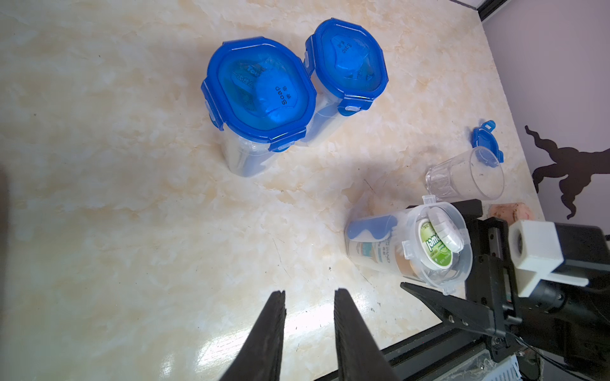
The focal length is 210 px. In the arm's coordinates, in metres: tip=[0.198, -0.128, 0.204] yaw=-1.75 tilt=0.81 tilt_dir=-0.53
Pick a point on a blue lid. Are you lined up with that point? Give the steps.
Blue lid: pixel (257, 88)
Spot straight below the gripper: (255, 266)
Offset right in the picture ≈ -0.026 m
Offset up in the picture ≈ 0.132 m
Picture right, in the arm's axes = (cos(yaw), sin(yaw)) = (cos(-1.75), sin(-1.75)) = (-0.178, -0.984)
Picture up, in the arm's axes = (-sin(yaw), cos(yaw)) = (0.984, -0.178)
Move = offset right * picture right + offset up * picture up = -0.026 * (-0.178, -0.984) + 0.132 * (0.984, -0.178) = (0.135, 0.002) m
New position = tip + move = (0.198, -0.128) + (0.135, 0.002) = (0.333, -0.126) m
Distance to move = sqrt(0.135^2 + 0.002^2) = 0.135 m
Lined up (within 0.02 m)? 0.135 >= 0.02, so no
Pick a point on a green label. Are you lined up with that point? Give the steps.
Green label: pixel (435, 249)
Spot straight below the gripper: (255, 266)
Offset right in the picture ≈ 0.148 m
Offset up in the picture ≈ 0.021 m
Picture right, in the arm's axes = (cos(yaw), sin(yaw)) = (cos(-1.75), sin(-1.75)) = (-0.178, -0.984)
Picture up, in the arm's axes = (-sin(yaw), cos(yaw)) = (0.984, -0.178)
Move = offset right * picture right + offset up * picture up = 0.148 * (-0.178, -0.984) + 0.021 * (0.984, -0.178) = (-0.006, -0.149) m
New position = tip + move = (0.198, -0.128) + (-0.006, -0.149) = (0.192, -0.277) m
Distance to move = sqrt((-0.006)^2 + (-0.149)^2) = 0.149 m
Lined up (within 0.02 m)? 0.149 >= 0.02, so no
